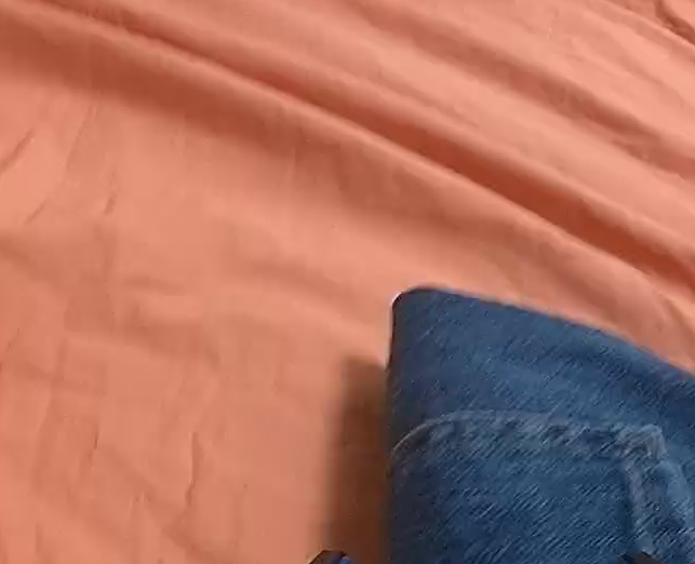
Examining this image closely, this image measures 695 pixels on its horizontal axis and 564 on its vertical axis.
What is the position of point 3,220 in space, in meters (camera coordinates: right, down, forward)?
(-0.128, -0.025, 0.281)

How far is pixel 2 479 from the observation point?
0.724ft

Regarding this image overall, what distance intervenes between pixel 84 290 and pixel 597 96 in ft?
1.071

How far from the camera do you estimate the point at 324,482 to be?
0.246 m

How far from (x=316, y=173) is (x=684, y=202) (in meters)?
0.202

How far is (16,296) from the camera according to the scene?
0.264m

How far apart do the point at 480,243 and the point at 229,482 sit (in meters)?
0.152

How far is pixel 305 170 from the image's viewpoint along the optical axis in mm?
339

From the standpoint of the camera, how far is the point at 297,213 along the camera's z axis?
1.071ft

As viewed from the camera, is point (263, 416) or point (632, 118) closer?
point (263, 416)

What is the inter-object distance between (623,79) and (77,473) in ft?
1.433

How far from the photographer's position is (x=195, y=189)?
1.056ft

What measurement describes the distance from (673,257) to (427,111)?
0.136m

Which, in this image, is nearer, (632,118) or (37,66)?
(37,66)

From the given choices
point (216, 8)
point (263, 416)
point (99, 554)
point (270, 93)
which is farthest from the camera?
point (216, 8)

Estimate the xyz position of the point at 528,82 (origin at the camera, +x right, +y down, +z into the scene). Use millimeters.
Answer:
(104, -121, 463)

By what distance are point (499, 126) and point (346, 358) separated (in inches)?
7.11

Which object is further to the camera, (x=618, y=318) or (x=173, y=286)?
(x=618, y=318)

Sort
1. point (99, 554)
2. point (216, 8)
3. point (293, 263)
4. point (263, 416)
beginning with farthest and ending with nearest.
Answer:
point (216, 8)
point (293, 263)
point (263, 416)
point (99, 554)

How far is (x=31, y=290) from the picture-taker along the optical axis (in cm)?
26.7

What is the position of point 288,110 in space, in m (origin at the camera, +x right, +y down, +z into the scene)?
(-0.027, -0.075, 0.346)

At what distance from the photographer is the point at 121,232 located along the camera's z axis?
294 mm

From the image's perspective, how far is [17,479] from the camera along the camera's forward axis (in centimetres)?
22.2
